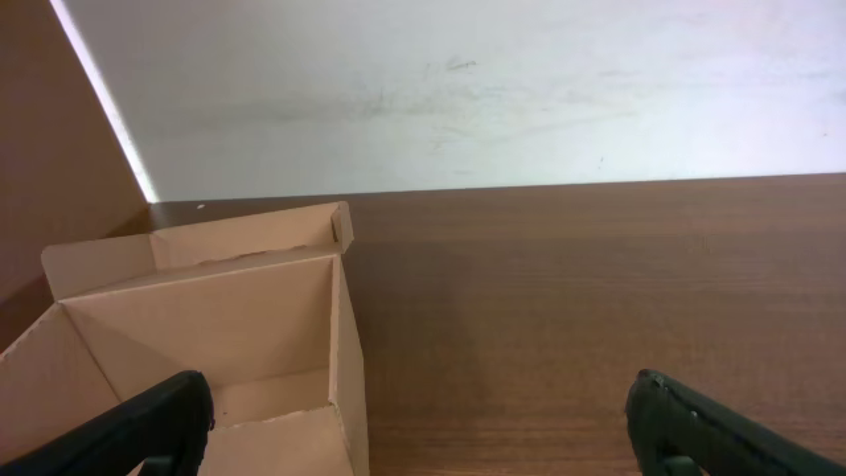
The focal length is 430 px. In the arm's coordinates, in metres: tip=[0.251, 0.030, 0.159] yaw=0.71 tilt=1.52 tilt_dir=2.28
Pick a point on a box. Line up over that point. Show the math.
Box: at (213, 298)
Where the gripper would land: below the picture
Error right in the picture ≈ -0.156 m
Error up in the picture ≈ 0.174 m
Picture right, in the arm's axes = (cos(yaw), sin(yaw)) = (cos(0.71), sin(0.71)) = (0.758, 0.652)
Picture up, in the arm's axes = (-sin(yaw), cos(yaw)) = (-0.652, 0.758)
Move = error right * picture right + error up * picture up = -0.156 * (0.758, 0.652) + 0.174 * (-0.652, 0.758) = (-0.232, 0.030) m
New position = tip + move = (0.251, 0.030) + (-0.232, 0.030) = (0.019, 0.060) m
Distance to move = sqrt((-0.232)^2 + 0.030^2) = 0.234 m
Lined up already (within 0.02 m)? 0.234 >= 0.02, so no
